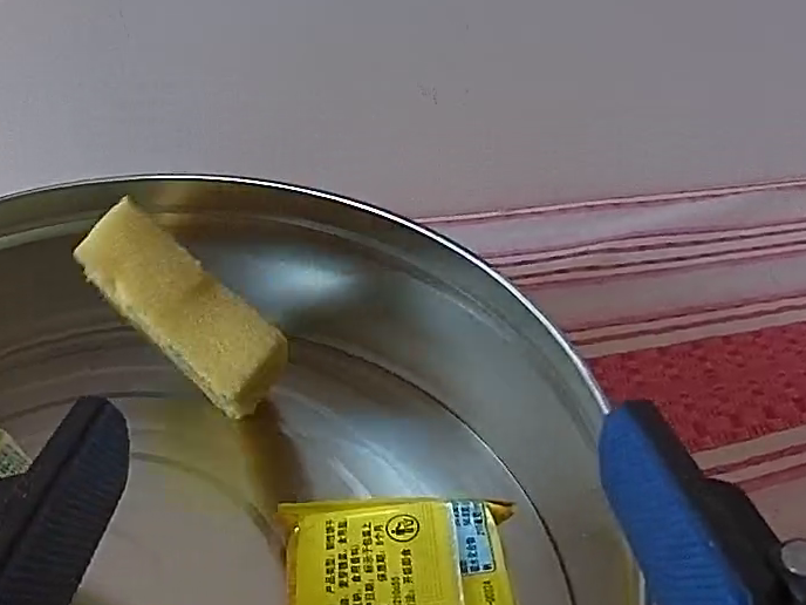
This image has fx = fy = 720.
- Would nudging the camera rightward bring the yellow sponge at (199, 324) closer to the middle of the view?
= no
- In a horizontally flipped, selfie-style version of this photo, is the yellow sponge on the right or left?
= right
